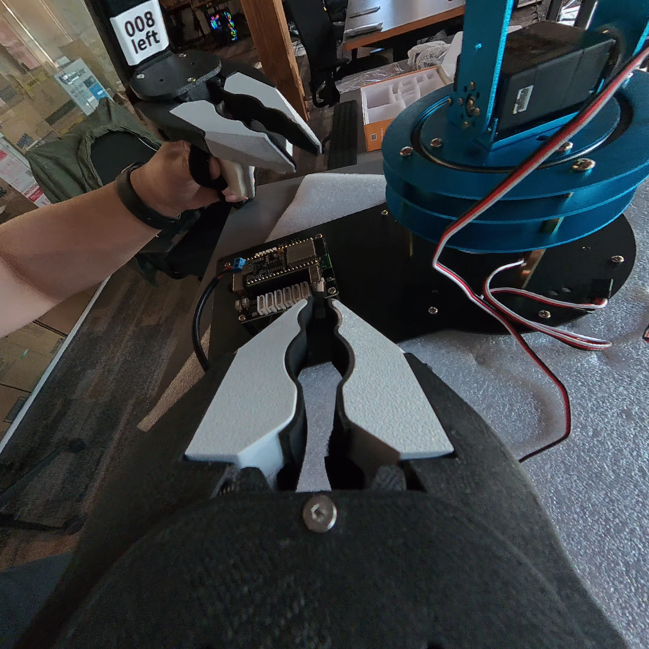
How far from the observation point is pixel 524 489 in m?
0.057

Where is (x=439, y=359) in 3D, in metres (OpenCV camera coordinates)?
(0.066, 0.020, 0.156)

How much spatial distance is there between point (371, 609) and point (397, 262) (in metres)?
0.182

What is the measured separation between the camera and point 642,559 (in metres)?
0.099

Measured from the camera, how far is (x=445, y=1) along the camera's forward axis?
4.879 ft

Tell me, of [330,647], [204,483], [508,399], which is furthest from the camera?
[508,399]

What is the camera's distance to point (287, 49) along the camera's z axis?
2476mm

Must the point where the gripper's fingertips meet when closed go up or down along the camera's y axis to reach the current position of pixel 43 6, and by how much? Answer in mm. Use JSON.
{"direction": "up", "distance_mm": 2316}

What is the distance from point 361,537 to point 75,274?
1.309 ft

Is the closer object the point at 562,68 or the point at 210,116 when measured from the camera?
the point at 562,68

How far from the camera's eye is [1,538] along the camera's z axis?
1.296m

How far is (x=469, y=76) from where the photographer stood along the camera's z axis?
11.0 cm

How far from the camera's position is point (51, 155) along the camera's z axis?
1.056 m

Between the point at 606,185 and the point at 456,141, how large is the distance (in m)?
0.064

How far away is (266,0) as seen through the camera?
2197mm

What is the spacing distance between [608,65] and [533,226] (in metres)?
0.061

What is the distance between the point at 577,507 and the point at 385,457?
10.8 centimetres

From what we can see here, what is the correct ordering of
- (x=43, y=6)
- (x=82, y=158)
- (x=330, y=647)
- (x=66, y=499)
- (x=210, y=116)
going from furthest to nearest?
(x=43, y=6) → (x=66, y=499) → (x=82, y=158) → (x=210, y=116) → (x=330, y=647)

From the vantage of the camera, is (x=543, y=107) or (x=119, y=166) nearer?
(x=543, y=107)

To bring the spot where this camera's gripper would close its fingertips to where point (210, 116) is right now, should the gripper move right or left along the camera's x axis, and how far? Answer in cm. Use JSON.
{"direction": "left", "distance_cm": 7.8}

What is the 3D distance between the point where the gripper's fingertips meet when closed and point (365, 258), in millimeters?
71

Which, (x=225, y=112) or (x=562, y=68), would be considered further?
(x=225, y=112)

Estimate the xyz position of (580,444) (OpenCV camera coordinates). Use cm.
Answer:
(11.4, 5.3, 12.1)

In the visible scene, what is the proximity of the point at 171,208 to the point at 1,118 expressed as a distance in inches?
105.12

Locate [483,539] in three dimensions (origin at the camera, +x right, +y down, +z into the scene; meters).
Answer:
(0.027, 0.037, 0.047)

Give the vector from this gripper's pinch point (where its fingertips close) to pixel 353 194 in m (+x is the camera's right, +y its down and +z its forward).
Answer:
(0.029, -0.111, 0.107)

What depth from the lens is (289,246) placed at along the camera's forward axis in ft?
0.599
